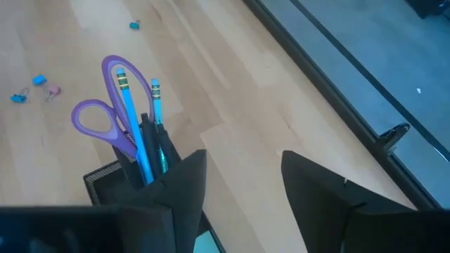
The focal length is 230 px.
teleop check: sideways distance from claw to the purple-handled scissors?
Left 0.117 metres
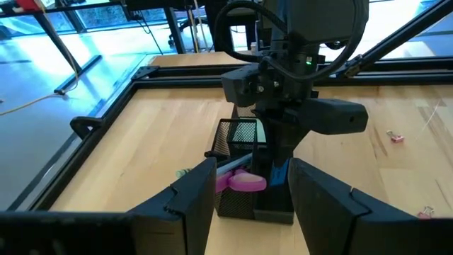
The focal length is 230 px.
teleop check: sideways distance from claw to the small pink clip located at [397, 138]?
Right 0.269 metres
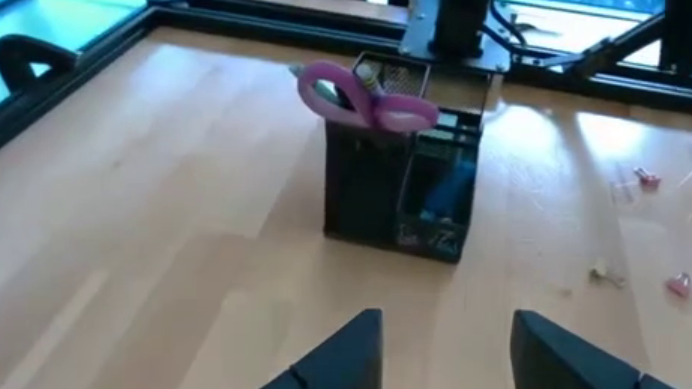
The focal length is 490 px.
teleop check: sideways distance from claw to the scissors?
Left 0.014 metres
